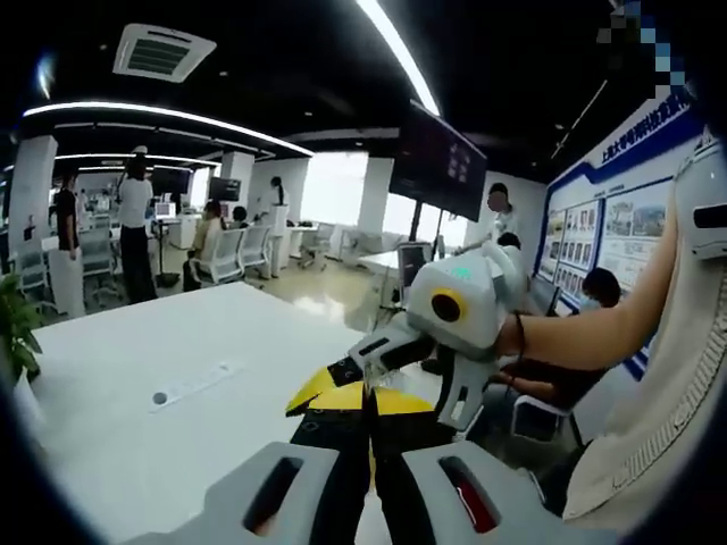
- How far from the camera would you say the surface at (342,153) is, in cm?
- roughly 518.2 centimeters
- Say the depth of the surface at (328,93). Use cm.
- roughly 272.9 centimeters
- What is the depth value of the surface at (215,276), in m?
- roughly 2.124 meters
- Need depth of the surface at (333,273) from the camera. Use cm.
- roughly 456.4 centimeters
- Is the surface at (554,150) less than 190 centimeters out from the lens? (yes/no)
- no
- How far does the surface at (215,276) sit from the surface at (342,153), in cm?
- roughly 429.4 centimeters
